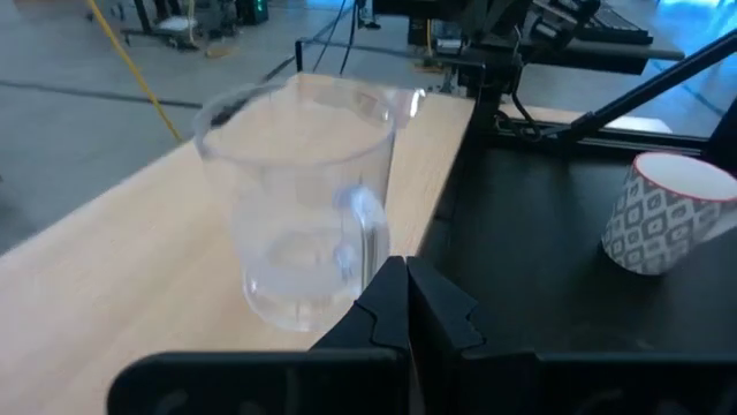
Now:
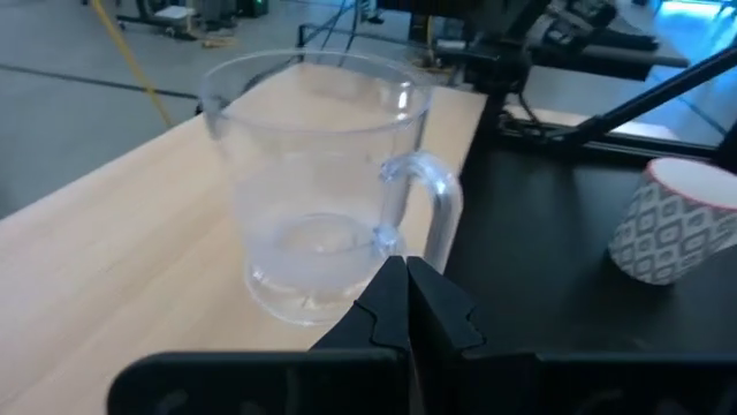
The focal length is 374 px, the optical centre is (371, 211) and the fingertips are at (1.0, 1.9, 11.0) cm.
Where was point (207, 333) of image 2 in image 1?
[209, 340]
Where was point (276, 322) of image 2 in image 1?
[273, 328]
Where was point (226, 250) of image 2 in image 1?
[228, 262]
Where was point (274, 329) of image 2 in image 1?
[271, 334]
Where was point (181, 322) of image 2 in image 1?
[185, 332]
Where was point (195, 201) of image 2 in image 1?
[203, 214]
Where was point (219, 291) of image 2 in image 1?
[221, 300]
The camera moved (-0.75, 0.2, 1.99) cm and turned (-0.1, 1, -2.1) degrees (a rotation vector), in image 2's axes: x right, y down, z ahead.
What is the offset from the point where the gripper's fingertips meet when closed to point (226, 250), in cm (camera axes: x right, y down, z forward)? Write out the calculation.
Same point in image 1: (228, 262)
Lens distortion: small
Corrected for the turn = (228, 262) rotated by (0.1, -1, 2.1) degrees = (219, 256)
Parallax in x = 219 - 226 = -7 px, too small to triangulate
Estimated depth: about 17.7 cm
Right of the camera = (x - centre x) * depth / focal length = (226 - 371) * 17.7 / 374 = -6.9 cm
Down from the camera = (y - centre y) * depth / focal length = (250 - 211) * 17.7 / 374 = 1.8 cm
From the fingertips = (right, down, depth) - fingertips = (-6.9, 1.8, 17.7) - (1.0, 1.9, 11.0) = (-7.9, -0.1, 6.7) cm
Is that point where the fingertips would close? no
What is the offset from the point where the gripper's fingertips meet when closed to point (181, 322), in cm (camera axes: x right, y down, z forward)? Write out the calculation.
Same point in image 1: (185, 332)
Lens distortion: small
Corrected for the turn = (185, 332) rotated by (0.1, -1, 2.1) degrees = (173, 325)
Parallax in x = 173 - 181 = -8 px, too small to triangulate
Estimated depth: about 14.6 cm
Right of the camera = (x - centre x) * depth / focal length = (181 - 371) * 14.6 / 374 = -7.4 cm
Down from the camera = (y - centre y) * depth / focal length = (322 - 211) * 14.6 / 374 = 4.3 cm
From the fingertips = (right, down, depth) - fingertips = (-7.4, 4.3, 14.6) - (1.0, 1.9, 11.0) = (-8.4, 2.4, 3.6) cm
Is that point where the fingertips would close? no
